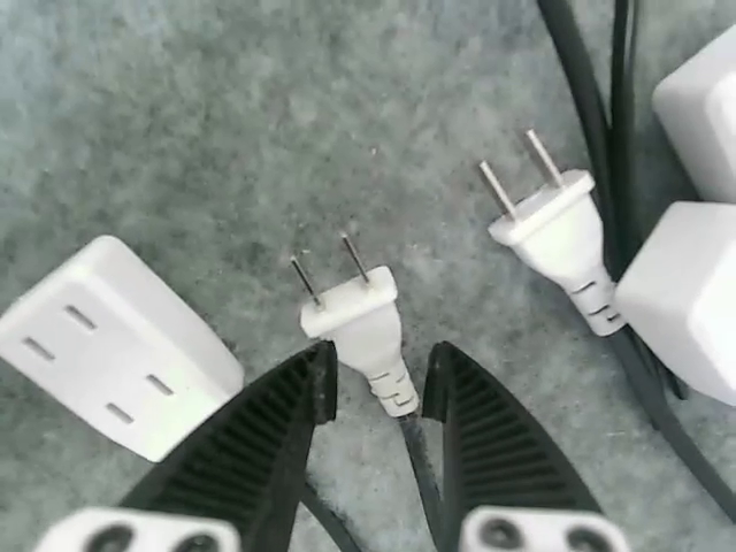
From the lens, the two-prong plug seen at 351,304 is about 5.0 in away.
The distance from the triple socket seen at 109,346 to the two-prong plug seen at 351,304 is 2.1 in.
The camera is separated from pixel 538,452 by 3.7 in.
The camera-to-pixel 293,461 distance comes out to 4.0 in.
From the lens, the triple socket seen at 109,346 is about 4.3 in away.
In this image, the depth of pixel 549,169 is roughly 4.8 in.
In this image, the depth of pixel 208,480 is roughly 3.4 in.
